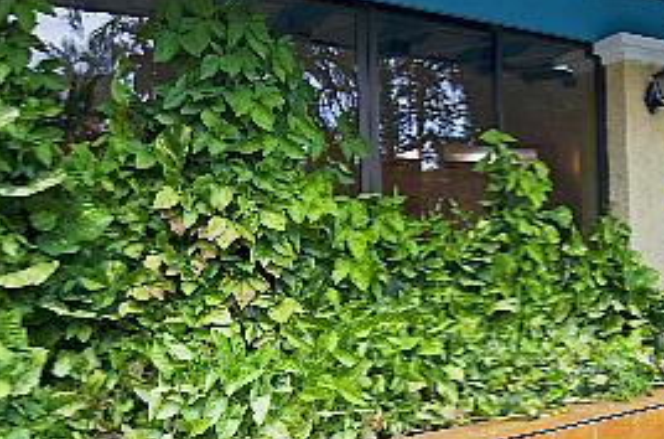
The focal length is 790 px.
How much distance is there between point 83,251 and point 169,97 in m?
0.67

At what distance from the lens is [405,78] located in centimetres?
396

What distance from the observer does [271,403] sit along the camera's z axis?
93.2 inches

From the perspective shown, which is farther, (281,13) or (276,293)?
(281,13)

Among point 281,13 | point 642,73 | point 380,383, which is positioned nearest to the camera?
point 380,383

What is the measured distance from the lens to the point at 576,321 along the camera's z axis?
3.60 metres

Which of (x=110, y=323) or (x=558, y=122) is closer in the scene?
(x=110, y=323)

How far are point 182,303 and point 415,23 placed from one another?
6.08ft

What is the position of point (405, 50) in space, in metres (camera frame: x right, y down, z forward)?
(0.38, -0.83, 3.96)

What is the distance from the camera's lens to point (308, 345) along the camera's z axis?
108 inches

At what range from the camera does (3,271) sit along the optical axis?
2.80m

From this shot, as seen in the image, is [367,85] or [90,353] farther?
[367,85]

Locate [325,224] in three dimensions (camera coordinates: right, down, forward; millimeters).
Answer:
(-9, 23, 3293)

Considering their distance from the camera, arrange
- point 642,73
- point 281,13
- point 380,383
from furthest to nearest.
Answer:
point 642,73, point 281,13, point 380,383

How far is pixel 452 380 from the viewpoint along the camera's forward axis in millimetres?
2729

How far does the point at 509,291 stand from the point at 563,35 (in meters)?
1.57

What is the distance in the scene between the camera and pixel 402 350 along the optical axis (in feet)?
9.14

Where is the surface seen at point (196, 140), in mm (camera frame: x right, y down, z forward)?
(-471, -287, 3125)

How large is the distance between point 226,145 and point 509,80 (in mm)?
1748

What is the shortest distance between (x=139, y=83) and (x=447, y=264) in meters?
1.47

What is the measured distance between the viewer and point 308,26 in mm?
3728

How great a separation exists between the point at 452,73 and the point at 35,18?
1.90m

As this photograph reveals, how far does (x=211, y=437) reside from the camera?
7.48ft
